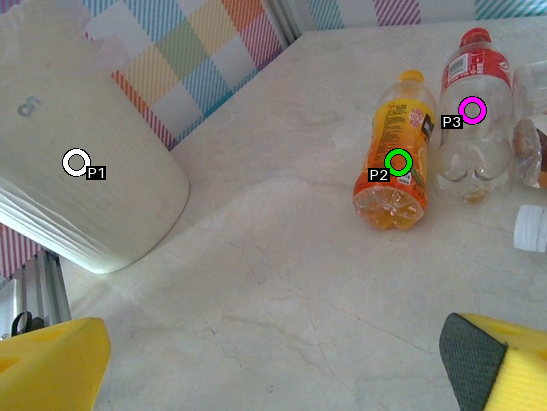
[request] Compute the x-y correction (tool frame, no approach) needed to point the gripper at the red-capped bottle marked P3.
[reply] right: 18.2 centimeters, up: 1.7 centimeters
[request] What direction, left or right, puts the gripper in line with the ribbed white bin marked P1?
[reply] left
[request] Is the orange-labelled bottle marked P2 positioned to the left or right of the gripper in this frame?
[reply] right
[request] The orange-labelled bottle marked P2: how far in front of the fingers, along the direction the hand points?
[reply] 21.0 centimeters
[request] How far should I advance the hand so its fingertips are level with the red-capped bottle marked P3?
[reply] 24.4 centimeters
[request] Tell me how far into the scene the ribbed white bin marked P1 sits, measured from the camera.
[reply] 38.5 centimeters
